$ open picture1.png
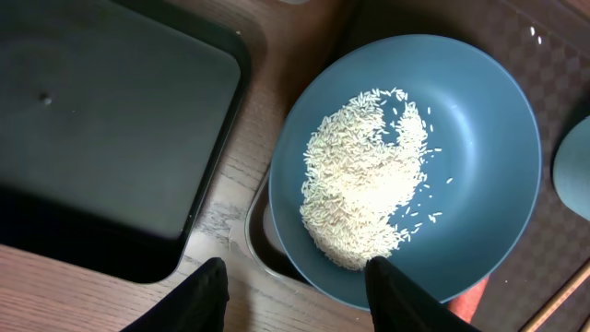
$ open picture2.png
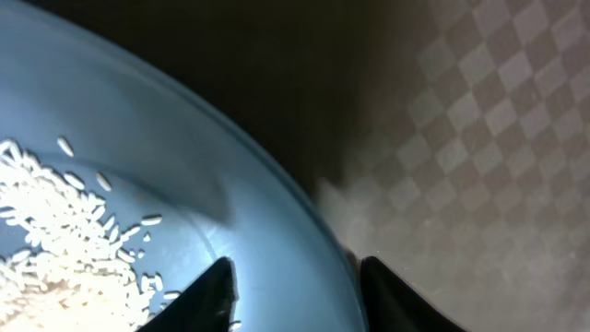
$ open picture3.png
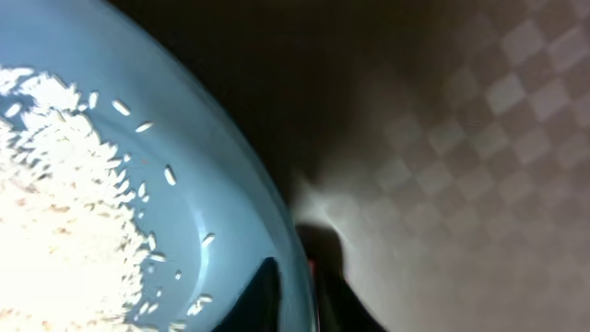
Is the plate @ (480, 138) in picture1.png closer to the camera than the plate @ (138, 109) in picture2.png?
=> no
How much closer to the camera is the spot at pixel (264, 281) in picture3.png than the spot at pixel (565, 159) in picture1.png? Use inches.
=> 7.5 inches
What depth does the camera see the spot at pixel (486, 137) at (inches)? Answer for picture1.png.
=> ~9.4 inches
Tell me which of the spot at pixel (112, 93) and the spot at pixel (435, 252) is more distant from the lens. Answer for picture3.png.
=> the spot at pixel (435, 252)
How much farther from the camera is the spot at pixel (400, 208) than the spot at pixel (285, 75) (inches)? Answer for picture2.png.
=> ~1.0 inches
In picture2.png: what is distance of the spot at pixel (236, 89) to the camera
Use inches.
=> ~3.9 inches
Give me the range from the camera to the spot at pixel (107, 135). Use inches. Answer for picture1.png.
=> ~8.9 inches
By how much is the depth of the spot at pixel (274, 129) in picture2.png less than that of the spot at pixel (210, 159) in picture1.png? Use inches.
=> 5.3 inches
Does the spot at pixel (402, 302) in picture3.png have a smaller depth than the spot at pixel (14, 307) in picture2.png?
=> no
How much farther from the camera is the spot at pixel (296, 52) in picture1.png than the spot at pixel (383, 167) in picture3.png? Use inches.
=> 4.6 inches
